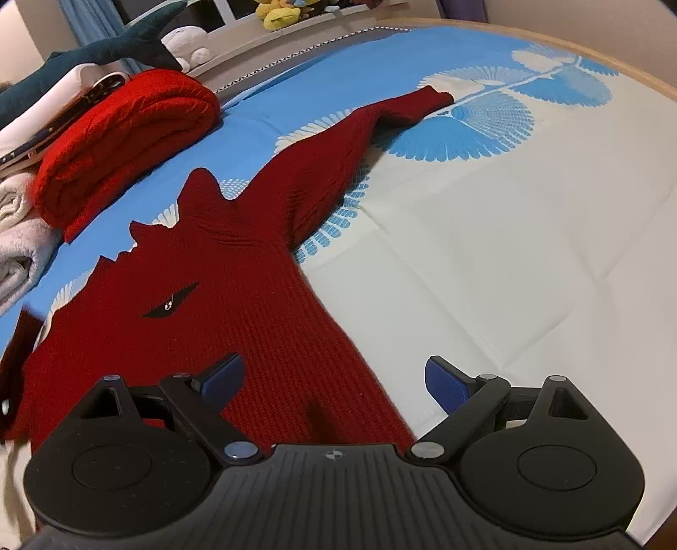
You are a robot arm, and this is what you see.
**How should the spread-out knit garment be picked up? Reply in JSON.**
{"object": "knit garment", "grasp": "pinch a fold of the fabric", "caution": "lift slowly and avoid snagging or stretching the knit"}

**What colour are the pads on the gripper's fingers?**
Dark blue

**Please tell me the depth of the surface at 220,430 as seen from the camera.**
64 mm

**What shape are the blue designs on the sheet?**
They are shaped like open fans.

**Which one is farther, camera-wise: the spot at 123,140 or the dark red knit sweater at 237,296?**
The spot at 123,140

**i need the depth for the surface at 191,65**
895 mm

